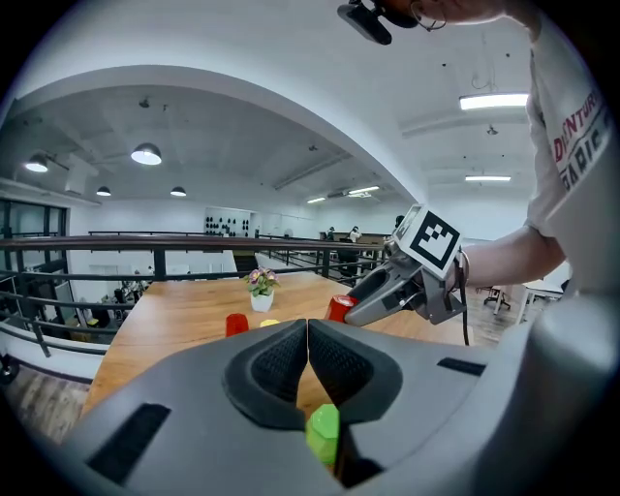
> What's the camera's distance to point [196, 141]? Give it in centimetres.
roughly 251.0 centimetres
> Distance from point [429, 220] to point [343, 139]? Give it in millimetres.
roughly 1676 millimetres
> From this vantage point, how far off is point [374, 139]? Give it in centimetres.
roughly 163.7 centimetres
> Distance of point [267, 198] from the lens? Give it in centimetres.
roughly 517.9 centimetres
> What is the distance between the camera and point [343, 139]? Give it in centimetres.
roughly 132.8 centimetres
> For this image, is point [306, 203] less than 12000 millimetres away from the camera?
yep
